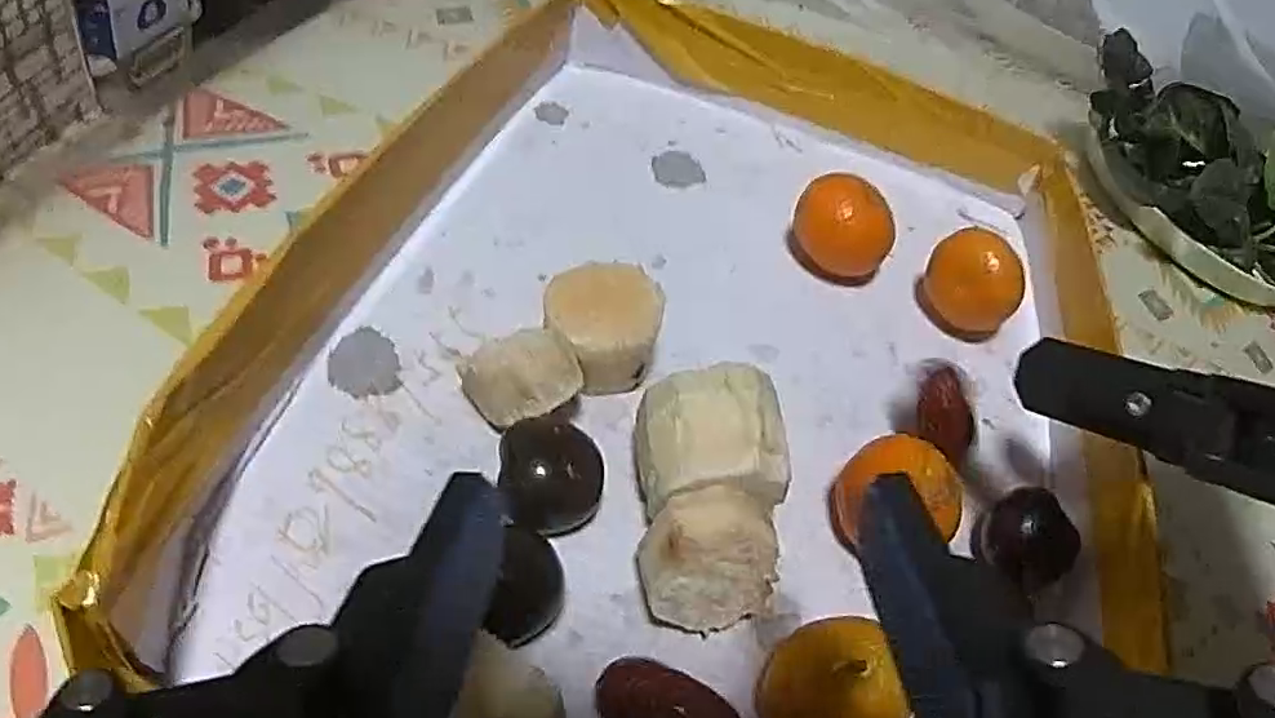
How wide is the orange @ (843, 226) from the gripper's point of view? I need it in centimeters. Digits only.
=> 3.6
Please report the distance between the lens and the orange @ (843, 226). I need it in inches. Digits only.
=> 10.5
